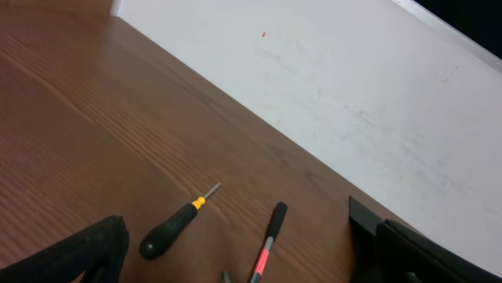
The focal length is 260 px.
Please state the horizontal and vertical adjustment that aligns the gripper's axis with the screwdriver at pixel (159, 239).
8.8cm to the left, 11.7cm down

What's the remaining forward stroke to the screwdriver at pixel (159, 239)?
10.5cm

